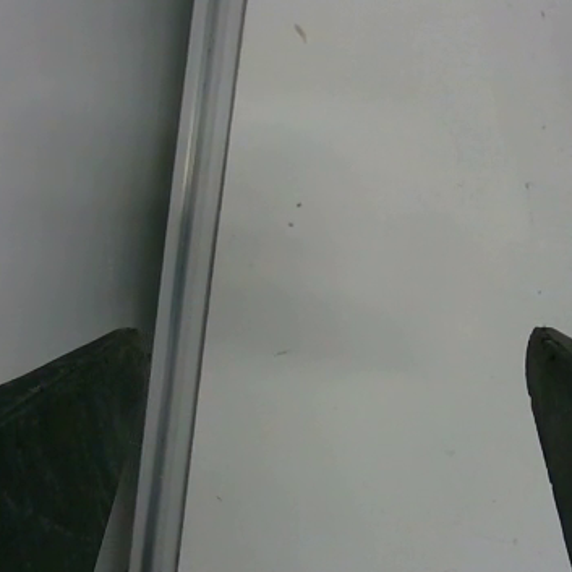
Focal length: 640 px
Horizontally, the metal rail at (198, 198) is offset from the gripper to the left.
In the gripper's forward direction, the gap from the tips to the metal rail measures 20.9 centimetres.
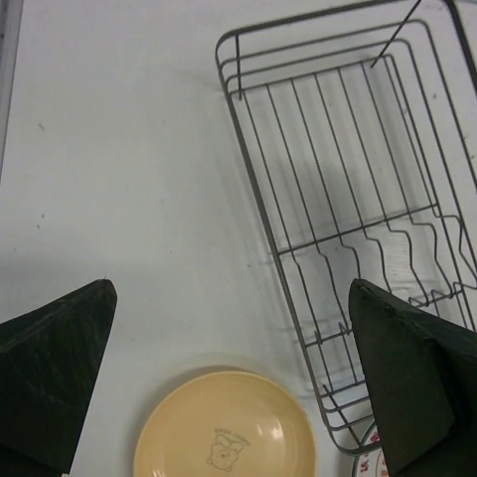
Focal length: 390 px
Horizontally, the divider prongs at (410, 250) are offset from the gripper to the right.
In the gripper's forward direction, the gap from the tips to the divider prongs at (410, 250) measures 21.3 centimetres.
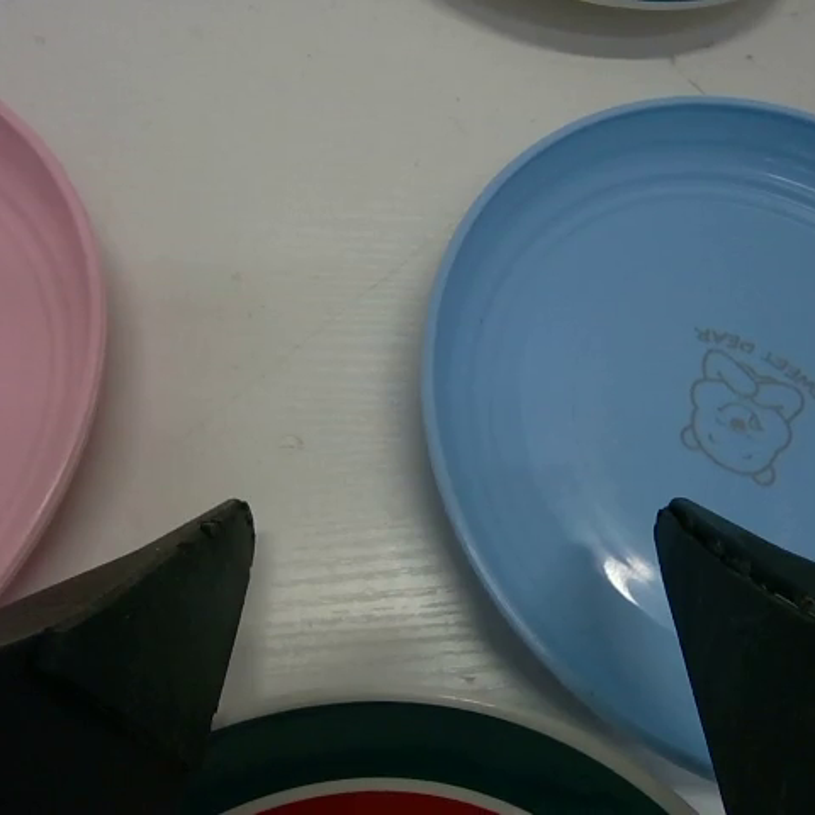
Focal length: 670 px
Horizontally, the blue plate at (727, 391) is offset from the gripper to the right.
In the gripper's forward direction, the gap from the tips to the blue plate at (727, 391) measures 6.2 centimetres.
